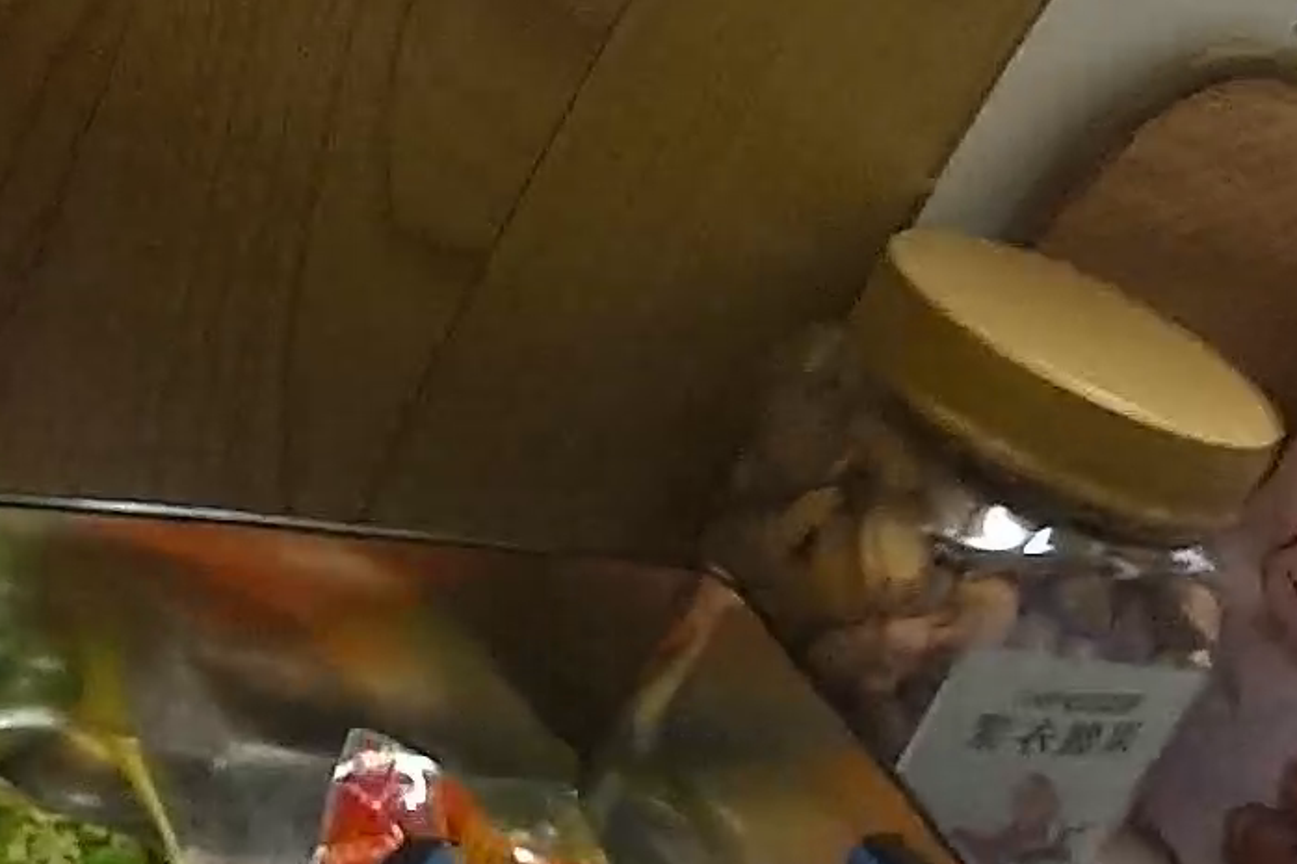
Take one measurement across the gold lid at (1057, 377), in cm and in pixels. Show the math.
Actual size: about 8.2 cm
Edge pixels: (870, 282), (1257, 480)
Size in the image = sqrt((1257 - 870)^2 + (480 - 282)^2) = 435 px
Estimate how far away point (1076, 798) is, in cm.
27.1
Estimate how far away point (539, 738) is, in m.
0.272
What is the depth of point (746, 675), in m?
0.258
